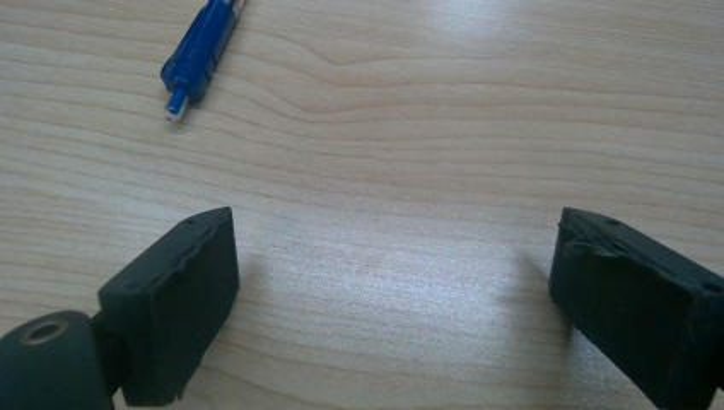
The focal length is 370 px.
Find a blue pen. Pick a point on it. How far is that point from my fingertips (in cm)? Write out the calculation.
Where the fingertips would meet: at (390, 226), depth: about 11.2 cm
Blue pen: at (186, 72), depth: about 12.7 cm
Forward = object depth - fingertip depth = 12.7 - 11.2 = 1.5 cm
Right of the fingertips: about -6.9 cm
Down from the fingertips: about -5.2 cm
Total distance = sqrt(forward^2 + right^2 + down^2) = sqrt(1.5^2 + (-6.9)^2 + (-5.2)^2) = 8.8 cm
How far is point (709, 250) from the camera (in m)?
0.108
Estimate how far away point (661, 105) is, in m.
0.132
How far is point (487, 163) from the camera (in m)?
0.121
